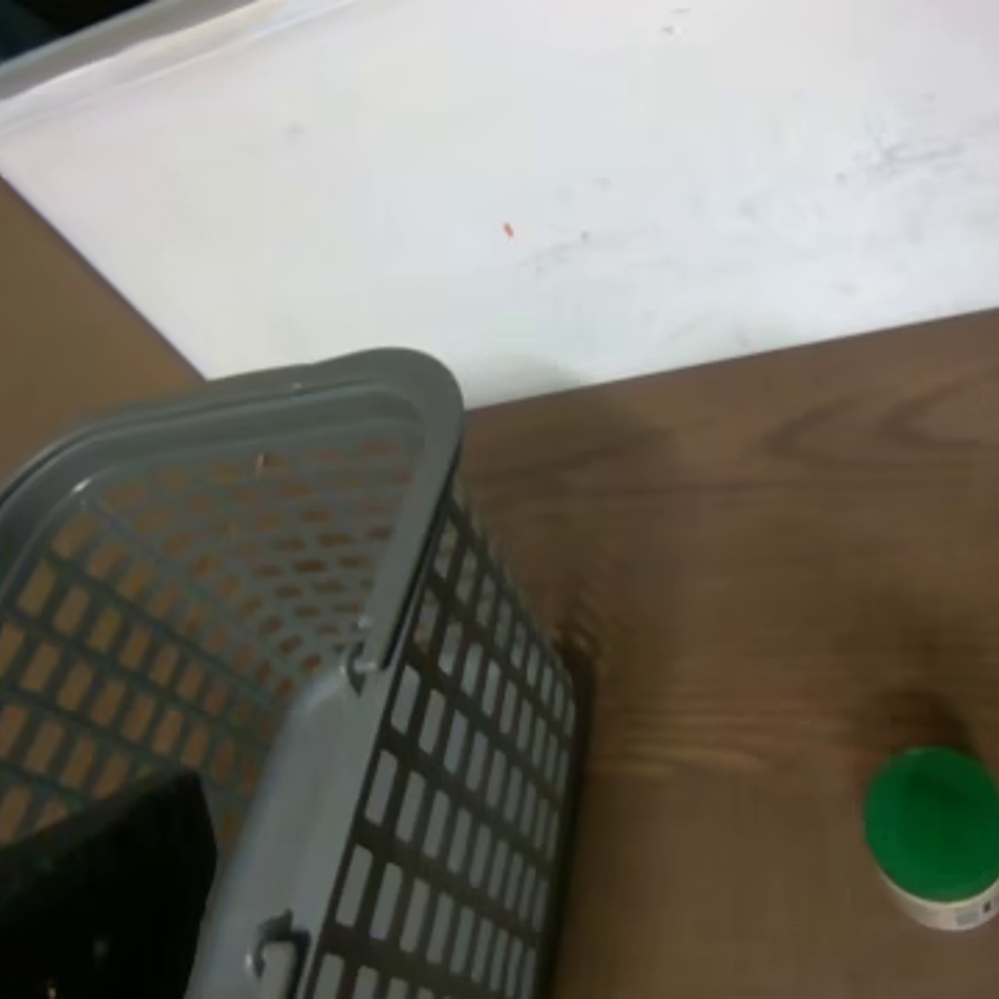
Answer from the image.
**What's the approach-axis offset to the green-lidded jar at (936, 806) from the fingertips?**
about 24.1 centimetres

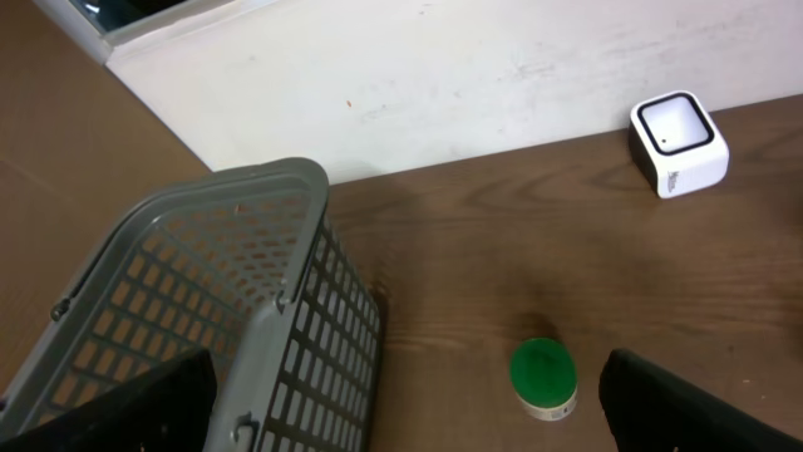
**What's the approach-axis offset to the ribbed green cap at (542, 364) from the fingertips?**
about 24.1 centimetres

